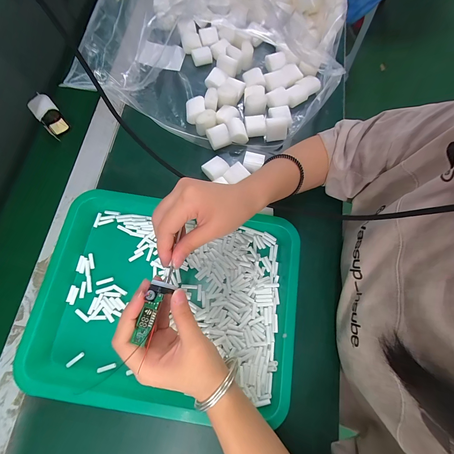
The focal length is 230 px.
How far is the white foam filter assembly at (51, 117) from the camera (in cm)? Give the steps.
Edge pixels: (33, 97), (65, 133)
Actual span ≈ 8.5 cm
Apparent span = √((65 - 33)² + (133 - 97)²) = 48 px
Depth = focal length × actual span / apparent span = 230 × 8.5 / 48 = 40.7 cm
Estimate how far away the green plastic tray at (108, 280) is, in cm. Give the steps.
Edge pixels: (39, 289), (295, 330)
Actual span ≈ 35.1 cm
Apparent span = √((295 - 39)² + (330 - 289)²) = 259 px
Depth = focal length × actual span / apparent span = 230 × 35.1 / 259 = 31.2 cm
